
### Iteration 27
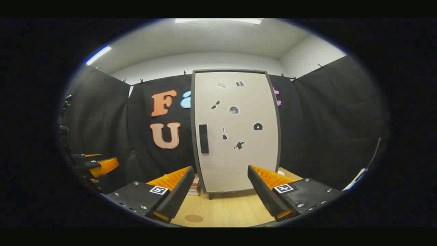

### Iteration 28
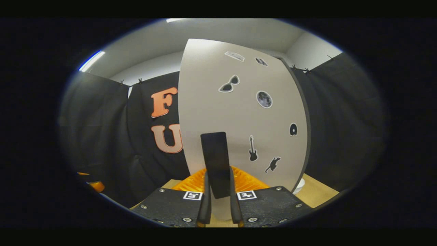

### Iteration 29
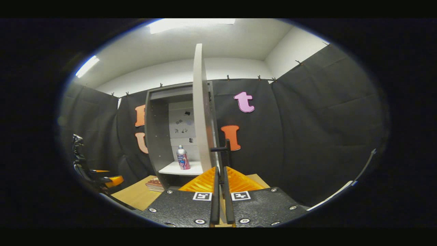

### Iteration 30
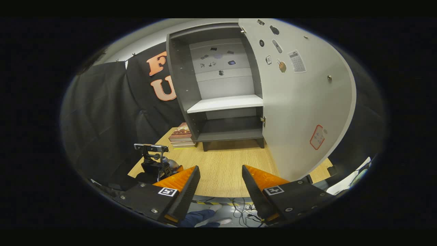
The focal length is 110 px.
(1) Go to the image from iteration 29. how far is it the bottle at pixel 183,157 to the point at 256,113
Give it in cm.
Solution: About 94.1 centimetres apart.
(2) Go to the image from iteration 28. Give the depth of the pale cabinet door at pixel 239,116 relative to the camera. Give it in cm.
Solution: Roughly 17.2 centimetres from the viewpoint.

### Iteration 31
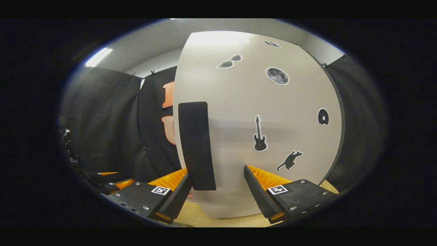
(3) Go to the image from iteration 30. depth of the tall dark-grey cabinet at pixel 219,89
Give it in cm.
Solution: I'd say 84.7 centimetres.
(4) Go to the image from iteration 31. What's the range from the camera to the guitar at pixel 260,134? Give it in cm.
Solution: Estimated at 14.2 centimetres.
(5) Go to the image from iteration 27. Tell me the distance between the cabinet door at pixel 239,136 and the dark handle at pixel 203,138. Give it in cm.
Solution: Somewhere around 15.9 centimetres.
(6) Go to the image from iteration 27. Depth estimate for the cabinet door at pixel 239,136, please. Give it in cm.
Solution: Maybe 48.3 centimetres.
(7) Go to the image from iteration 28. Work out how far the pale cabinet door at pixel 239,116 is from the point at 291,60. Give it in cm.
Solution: I'd say 274.1 centimetres.
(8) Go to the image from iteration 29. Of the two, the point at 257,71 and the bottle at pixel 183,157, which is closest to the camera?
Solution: The bottle at pixel 183,157, it seems.
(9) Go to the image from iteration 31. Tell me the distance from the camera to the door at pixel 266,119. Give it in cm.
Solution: 14.2 centimetres.
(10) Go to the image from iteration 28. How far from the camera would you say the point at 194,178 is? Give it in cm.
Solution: Somewhere near 11.0 centimetres.
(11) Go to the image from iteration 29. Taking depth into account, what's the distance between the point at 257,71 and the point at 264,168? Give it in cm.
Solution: The distance is about 217.3 centimetres.
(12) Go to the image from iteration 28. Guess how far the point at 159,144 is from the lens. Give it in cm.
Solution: It's 90.5 centimetres away.
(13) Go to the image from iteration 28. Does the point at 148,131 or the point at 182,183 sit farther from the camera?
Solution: That would be the point at 148,131.
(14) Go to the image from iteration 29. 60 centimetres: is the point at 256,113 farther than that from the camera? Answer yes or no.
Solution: yes
